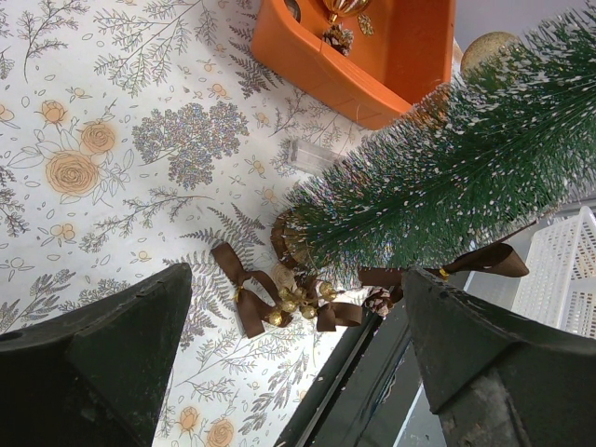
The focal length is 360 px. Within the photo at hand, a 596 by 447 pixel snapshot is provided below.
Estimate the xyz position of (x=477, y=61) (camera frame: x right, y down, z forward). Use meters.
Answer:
(0.113, -0.104, 0.227)

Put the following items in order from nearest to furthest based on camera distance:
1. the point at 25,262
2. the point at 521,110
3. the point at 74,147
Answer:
the point at 521,110
the point at 25,262
the point at 74,147

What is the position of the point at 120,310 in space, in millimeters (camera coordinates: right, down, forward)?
(-47, 22, 94)

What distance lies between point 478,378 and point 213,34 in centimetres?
44.1

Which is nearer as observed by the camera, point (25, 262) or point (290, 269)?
point (25, 262)

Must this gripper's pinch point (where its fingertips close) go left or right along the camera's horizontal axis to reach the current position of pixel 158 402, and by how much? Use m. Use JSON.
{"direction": "left", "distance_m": 0.044}

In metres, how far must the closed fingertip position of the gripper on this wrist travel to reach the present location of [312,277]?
0.22

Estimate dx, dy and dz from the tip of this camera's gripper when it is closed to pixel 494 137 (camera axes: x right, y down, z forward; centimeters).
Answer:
(9.4, -6.1, 1.9)

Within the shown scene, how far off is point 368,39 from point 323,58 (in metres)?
0.25

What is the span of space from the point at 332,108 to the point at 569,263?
520 mm

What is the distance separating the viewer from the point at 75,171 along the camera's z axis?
0.32 metres

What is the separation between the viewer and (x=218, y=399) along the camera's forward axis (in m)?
0.36

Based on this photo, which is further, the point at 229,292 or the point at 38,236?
the point at 229,292

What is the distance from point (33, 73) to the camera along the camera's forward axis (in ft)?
1.01

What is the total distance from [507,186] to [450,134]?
38 mm

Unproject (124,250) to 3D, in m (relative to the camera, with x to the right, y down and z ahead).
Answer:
(-0.160, 0.022, 0.331)

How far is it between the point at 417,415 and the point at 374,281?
0.34 meters

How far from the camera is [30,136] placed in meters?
0.30

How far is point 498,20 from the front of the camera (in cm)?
69.9

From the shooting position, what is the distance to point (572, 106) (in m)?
0.14

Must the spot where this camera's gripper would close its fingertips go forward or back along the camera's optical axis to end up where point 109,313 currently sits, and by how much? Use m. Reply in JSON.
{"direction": "back", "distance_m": 0.058}

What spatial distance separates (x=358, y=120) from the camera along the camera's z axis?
20.17 inches

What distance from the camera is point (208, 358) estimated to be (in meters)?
0.36

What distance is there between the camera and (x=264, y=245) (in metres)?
0.42

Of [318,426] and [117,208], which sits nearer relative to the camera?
[117,208]

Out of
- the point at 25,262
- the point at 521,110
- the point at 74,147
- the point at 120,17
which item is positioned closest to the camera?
the point at 521,110

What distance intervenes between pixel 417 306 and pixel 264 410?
1.040 feet
